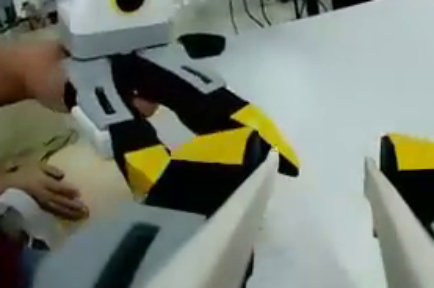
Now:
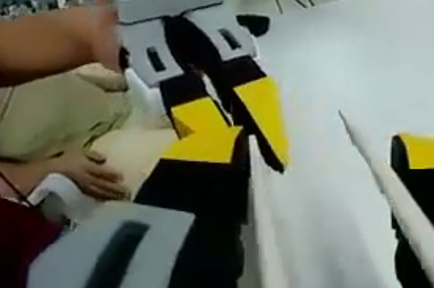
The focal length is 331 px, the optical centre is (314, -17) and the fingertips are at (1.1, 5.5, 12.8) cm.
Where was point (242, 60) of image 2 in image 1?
[219, 92]
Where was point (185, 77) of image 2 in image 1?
[135, 123]
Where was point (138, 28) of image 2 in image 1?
[88, 66]
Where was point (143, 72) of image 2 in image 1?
[91, 112]
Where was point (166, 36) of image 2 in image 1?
[114, 78]
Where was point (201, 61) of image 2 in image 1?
[166, 96]
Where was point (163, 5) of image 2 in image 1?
[120, 42]
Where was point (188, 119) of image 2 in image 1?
[140, 164]
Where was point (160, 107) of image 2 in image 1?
[109, 149]
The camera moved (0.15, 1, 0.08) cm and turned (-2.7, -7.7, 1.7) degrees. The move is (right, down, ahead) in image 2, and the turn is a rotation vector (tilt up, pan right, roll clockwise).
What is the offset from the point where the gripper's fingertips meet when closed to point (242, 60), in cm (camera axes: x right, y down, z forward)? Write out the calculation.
In image 1: (219, 92)
Lens distortion: too large to triangulate
Depth by eye ~ 17.8 cm
Right of the camera ~ -4.0 cm
Down from the camera ~ 4.3 cm
Offset = (right, down, depth) - fingertips = (-4.0, 4.3, 17.8) - (1.1, 5.5, 12.8) = (-5.1, -1.2, 5.0) cm
Between the fingers? no
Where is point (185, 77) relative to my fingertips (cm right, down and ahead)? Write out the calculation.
In image 1: (135, 123)
Lens distortion: too large to triangulate
Depth by eye ~ 15.7 cm
Right of the camera ~ -6.7 cm
Down from the camera ~ 4.9 cm
Offset = (right, down, depth) - fingertips = (-6.7, 4.9, 15.7) - (1.1, 5.5, 12.8) = (-7.8, -0.6, 2.9) cm
Between the fingers? no
